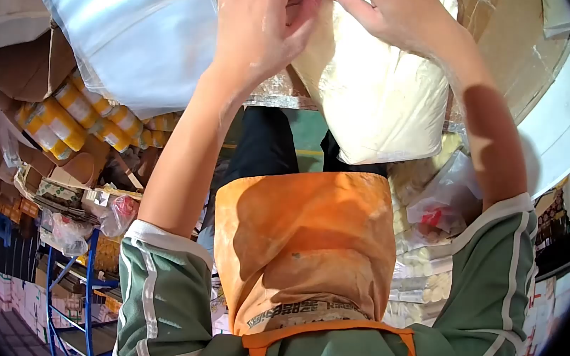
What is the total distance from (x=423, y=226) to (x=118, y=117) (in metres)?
1.484

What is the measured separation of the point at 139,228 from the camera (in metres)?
0.211

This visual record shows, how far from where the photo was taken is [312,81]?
0.237 m

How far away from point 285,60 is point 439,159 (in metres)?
0.963

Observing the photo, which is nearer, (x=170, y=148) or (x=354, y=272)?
(x=170, y=148)

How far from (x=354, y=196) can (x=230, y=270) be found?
0.285 meters

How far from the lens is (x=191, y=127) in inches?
7.41

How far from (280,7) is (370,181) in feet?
1.284

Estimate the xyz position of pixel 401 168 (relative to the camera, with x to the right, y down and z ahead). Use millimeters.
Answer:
(713, -40, 1200)

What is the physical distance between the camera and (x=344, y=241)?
39.2cm

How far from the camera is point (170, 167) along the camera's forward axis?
0.673 feet

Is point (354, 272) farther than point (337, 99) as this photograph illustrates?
Yes

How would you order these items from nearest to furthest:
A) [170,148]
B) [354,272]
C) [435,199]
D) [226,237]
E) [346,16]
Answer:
1. [346,16]
2. [170,148]
3. [354,272]
4. [226,237]
5. [435,199]

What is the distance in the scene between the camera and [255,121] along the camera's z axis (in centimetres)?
47.6

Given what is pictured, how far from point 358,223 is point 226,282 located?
29.1 cm

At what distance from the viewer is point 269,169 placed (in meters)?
0.442

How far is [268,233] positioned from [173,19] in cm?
36.7

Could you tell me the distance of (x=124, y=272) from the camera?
0.204 meters

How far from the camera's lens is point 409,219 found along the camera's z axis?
0.927 m

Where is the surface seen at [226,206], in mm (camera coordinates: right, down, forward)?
(-119, 60, 434)

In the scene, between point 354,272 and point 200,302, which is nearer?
point 200,302

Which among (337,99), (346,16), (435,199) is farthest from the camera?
(435,199)

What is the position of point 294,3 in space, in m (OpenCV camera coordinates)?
(0.012, -0.172, 0.165)
